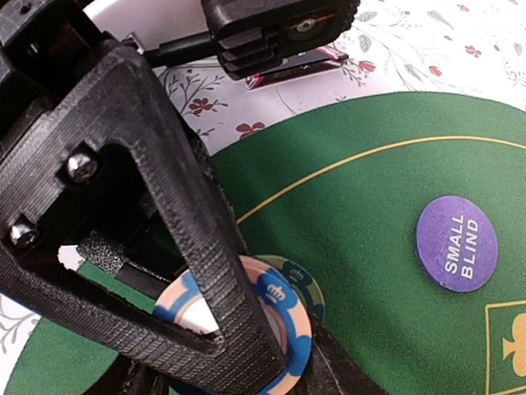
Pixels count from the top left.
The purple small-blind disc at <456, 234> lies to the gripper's right.
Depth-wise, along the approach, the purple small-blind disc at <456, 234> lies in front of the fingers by 0.033 m.
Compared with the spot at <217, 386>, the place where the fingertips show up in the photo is higher.
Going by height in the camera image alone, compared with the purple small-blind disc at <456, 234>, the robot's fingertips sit lower.
